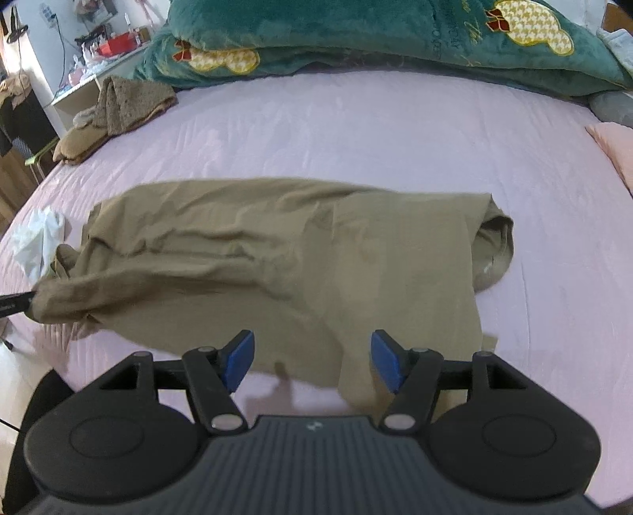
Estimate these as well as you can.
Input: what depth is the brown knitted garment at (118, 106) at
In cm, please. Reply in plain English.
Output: The distance between the lens and the brown knitted garment at (118, 106) is 56.4 cm.
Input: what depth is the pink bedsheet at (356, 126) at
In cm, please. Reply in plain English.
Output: The distance between the lens and the pink bedsheet at (356, 126) is 43.9 cm.
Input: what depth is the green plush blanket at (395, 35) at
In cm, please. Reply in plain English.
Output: The distance between the lens and the green plush blanket at (395, 35) is 49.8 cm.
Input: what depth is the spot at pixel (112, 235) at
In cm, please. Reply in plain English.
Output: The distance between the lens and the spot at pixel (112, 235) is 30.6 cm.
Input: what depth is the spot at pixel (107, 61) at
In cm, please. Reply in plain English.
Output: The distance between the lens and the spot at pixel (107, 61) is 95.6 cm.
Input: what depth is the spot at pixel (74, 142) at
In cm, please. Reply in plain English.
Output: The distance between the lens and the spot at pixel (74, 142) is 52.4 cm.
